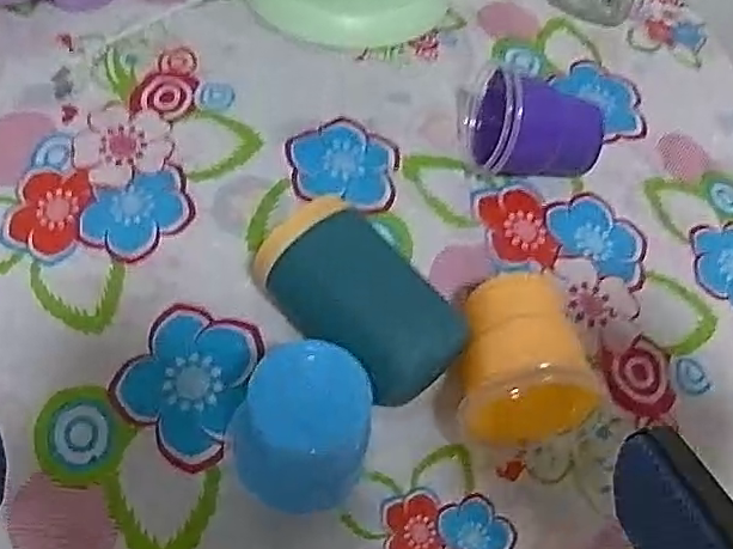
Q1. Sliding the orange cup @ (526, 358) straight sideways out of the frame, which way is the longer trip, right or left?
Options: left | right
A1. left

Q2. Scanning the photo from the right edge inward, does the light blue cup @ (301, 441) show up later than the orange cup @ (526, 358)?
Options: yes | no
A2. yes

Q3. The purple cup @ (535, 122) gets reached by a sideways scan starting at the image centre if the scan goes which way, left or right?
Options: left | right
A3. right

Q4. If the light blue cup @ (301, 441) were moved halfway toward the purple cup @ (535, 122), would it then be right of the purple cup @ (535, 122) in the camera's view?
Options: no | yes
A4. no

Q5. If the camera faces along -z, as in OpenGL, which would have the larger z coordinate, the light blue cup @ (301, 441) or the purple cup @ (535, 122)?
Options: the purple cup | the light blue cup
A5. the light blue cup

